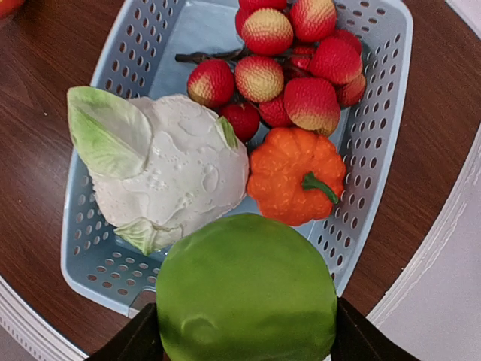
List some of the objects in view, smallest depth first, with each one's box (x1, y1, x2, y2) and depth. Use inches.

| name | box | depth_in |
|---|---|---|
| red toy lychee | [289, 0, 337, 43] | 6.0 |
| red toy lychee | [241, 8, 294, 56] | 6.1 |
| white toy cauliflower | [68, 86, 249, 254] | 6.1 |
| red toy lychee | [309, 36, 362, 85] | 6.2 |
| red toy lychee | [284, 77, 340, 136] | 6.3 |
| red toy lychee | [235, 56, 284, 102] | 6.6 |
| red toy lychee | [187, 59, 235, 108] | 6.7 |
| orange toy pumpkin | [247, 127, 346, 226] | 7.1 |
| light blue plastic basket | [62, 0, 413, 316] | 7.2 |
| red toy lychee | [290, 45, 316, 71] | 7.2 |
| red toy lychee | [333, 29, 363, 55] | 7.3 |
| red toy lychee | [235, 8, 252, 37] | 7.3 |
| red toy lychee | [336, 74, 367, 108] | 7.5 |
| red toy lychee | [220, 102, 260, 143] | 7.6 |
| red toy lychee | [259, 94, 294, 128] | 7.7 |

